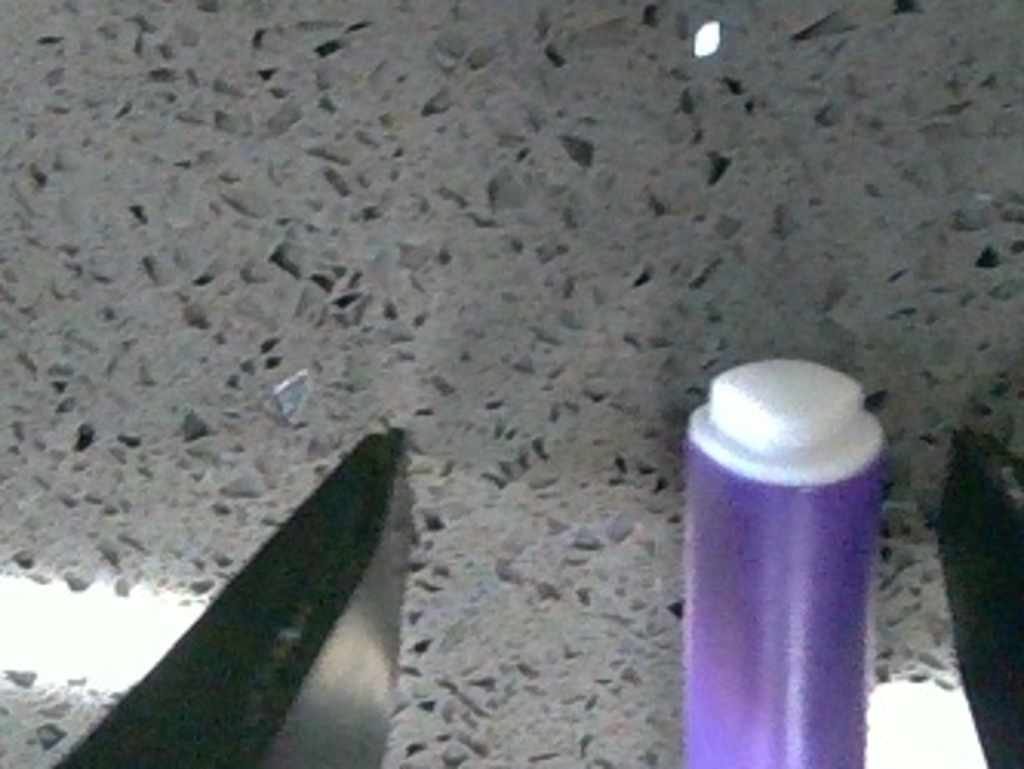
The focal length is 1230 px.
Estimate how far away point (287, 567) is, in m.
0.081
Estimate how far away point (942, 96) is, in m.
0.097
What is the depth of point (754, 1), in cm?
9.7
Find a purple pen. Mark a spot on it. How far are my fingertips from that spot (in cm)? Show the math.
Where the fingertips would meet: pixel (654, 484), depth ≈ 10.2 cm
Purple pen: pixel (782, 469), depth ≈ 9.2 cm
Forward = object depth − fingertip depth = 9.2 − 10.2 = -1.0 cm
Right of the fingertips ≈ 0.9 cm
Down from the fingertips ≈ -0.3 cm
Total distance = √(forward² + right² + down²) = √((-1.0)² + 0.9² + (-0.3)²) = 1.4 cm
